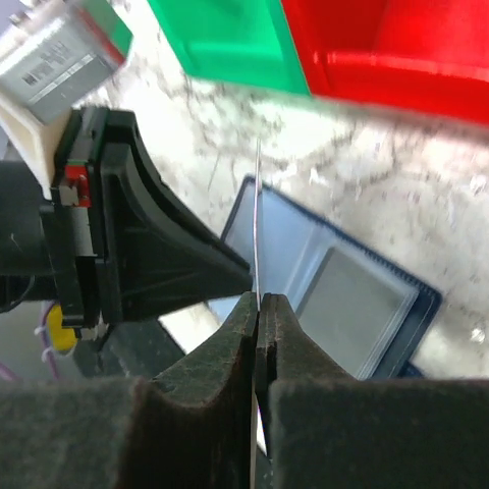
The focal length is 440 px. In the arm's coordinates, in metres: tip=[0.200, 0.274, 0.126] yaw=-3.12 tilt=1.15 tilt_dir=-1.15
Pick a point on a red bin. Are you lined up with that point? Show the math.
Red bin: pixel (372, 58)
Going straight down, the gripper lands at: (401, 301)
Offset right in the picture ≈ 0.013 m (as if seen from straight overhead; perspective puts the point's pixel left of the landing spot)
Offset up in the picture ≈ 0.109 m
Picture right, in the arm's axes = (cos(yaw), sin(yaw)) = (cos(-3.12), sin(-3.12)) = (-1.000, -0.022)
Picture up, in the arm's axes = (-sin(yaw), cos(yaw)) = (0.022, -1.000)
Move = offset right · picture right + offset up · picture up = 0.013 · (-1.000, -0.022) + 0.109 · (0.022, -1.000) = (-0.011, -0.109) m
New position = tip + move = (0.200, 0.274) + (-0.011, -0.109) = (0.189, 0.165) m
Length of the move = √((-0.011)² + (-0.109)²) = 0.110 m
Lined up (within 0.02 m)? 0.110 ≥ 0.02, so no
